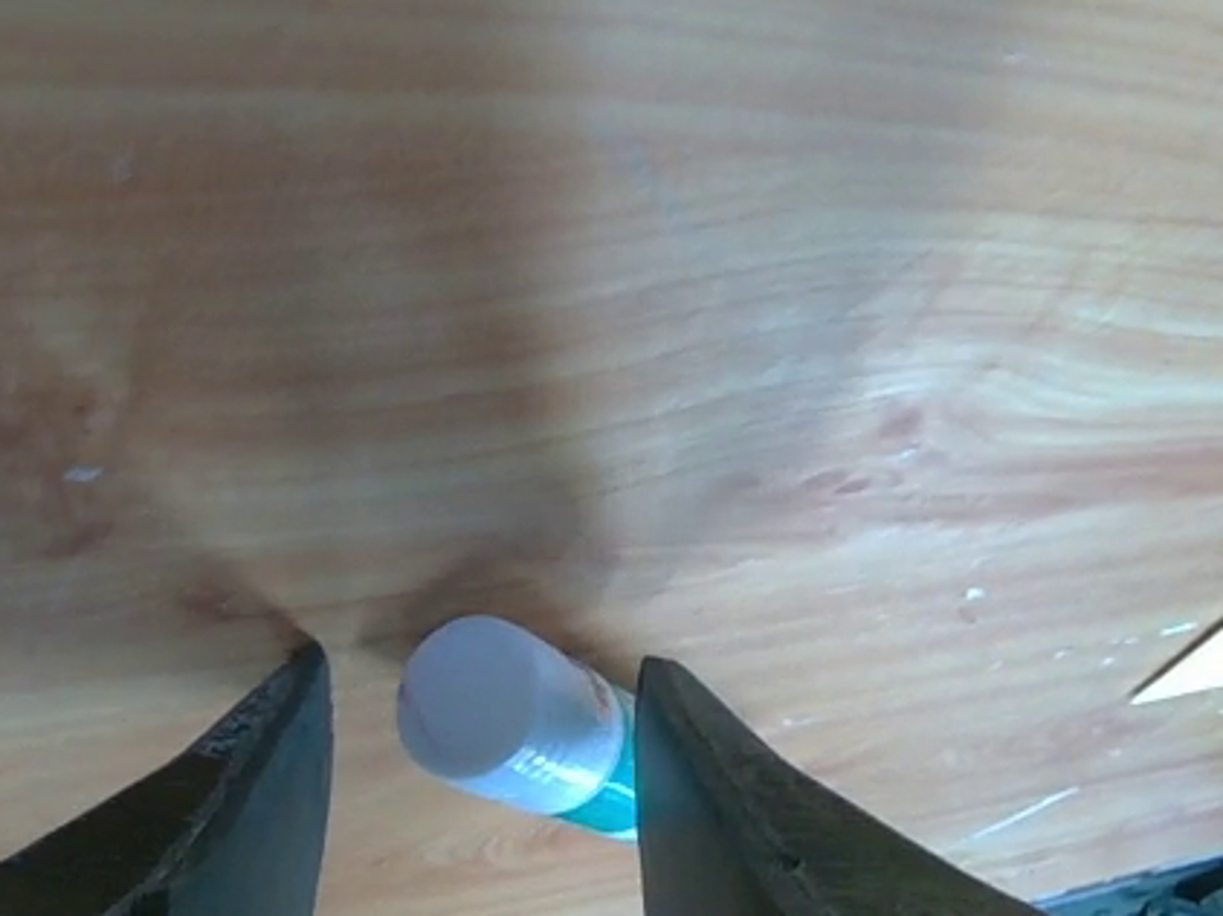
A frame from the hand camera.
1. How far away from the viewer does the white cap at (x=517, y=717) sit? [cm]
14.5
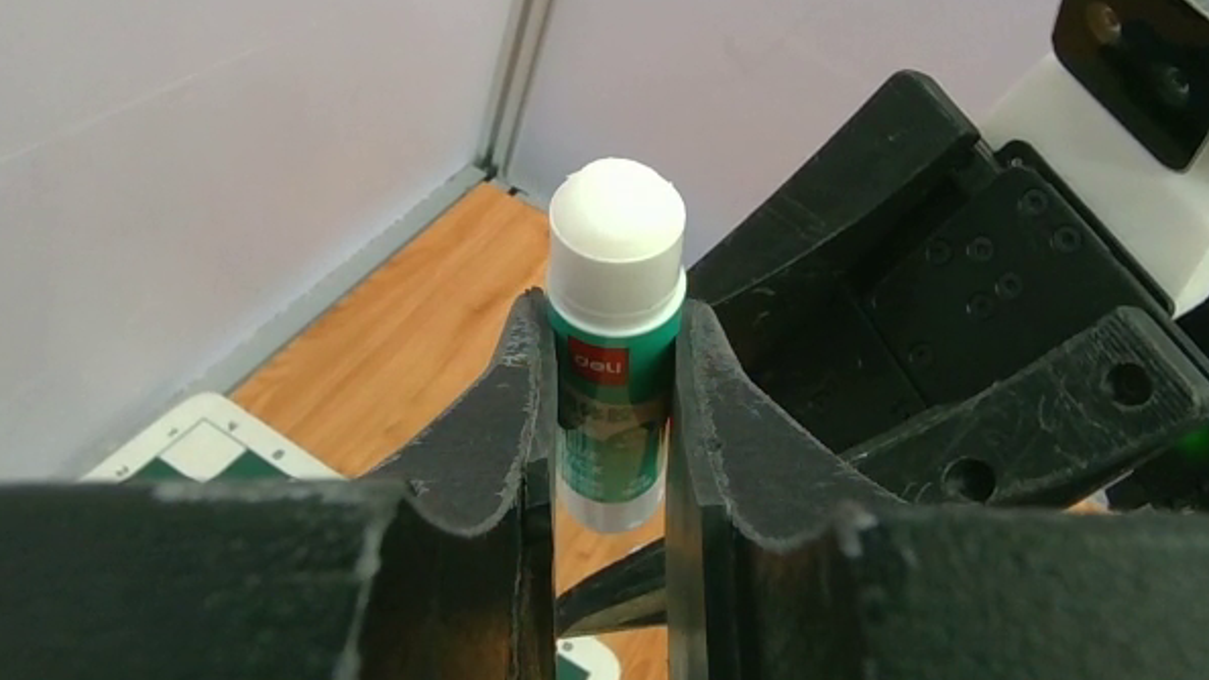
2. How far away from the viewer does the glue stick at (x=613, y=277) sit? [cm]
11.0
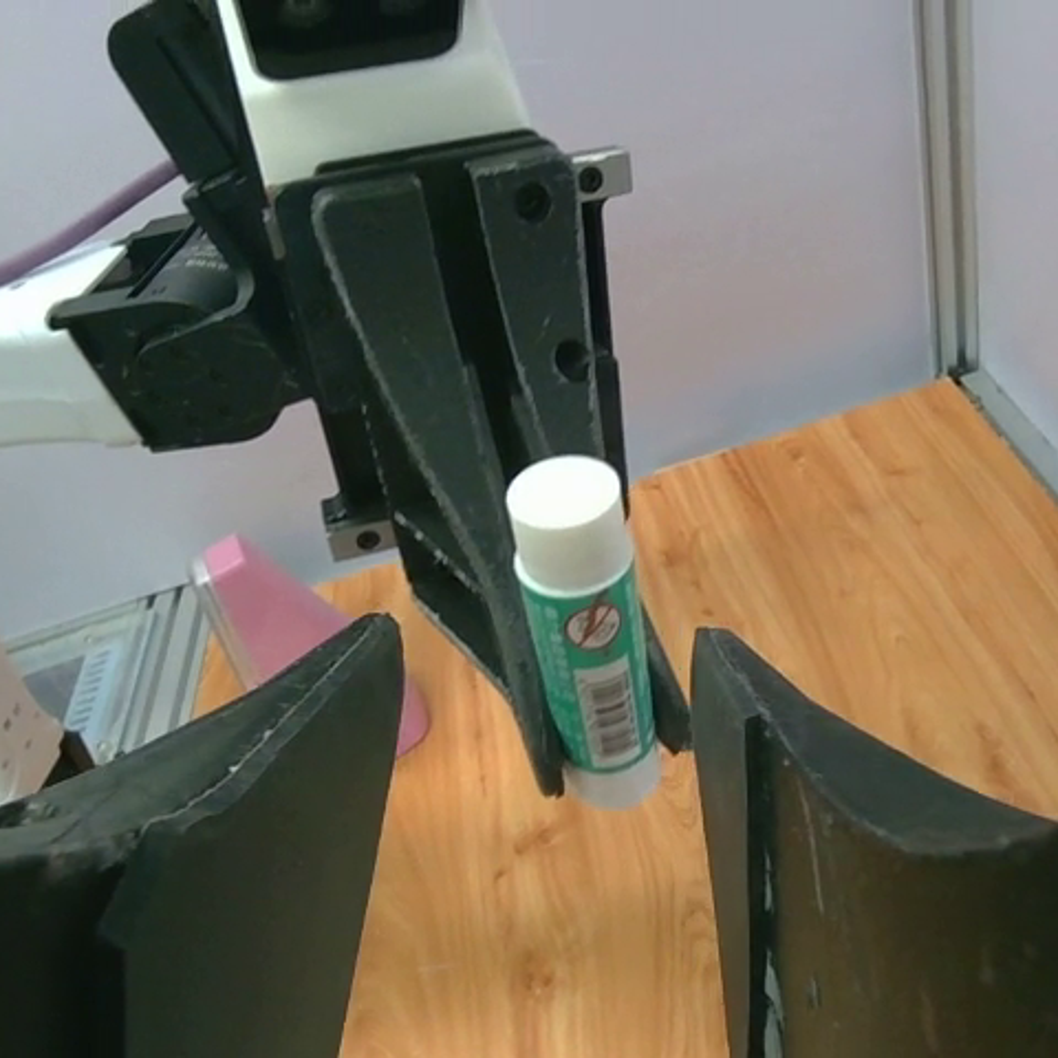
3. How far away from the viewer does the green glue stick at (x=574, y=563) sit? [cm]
14.5
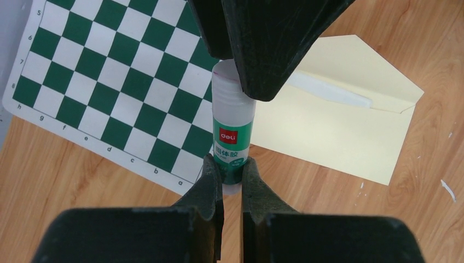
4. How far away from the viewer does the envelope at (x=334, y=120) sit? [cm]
30.6
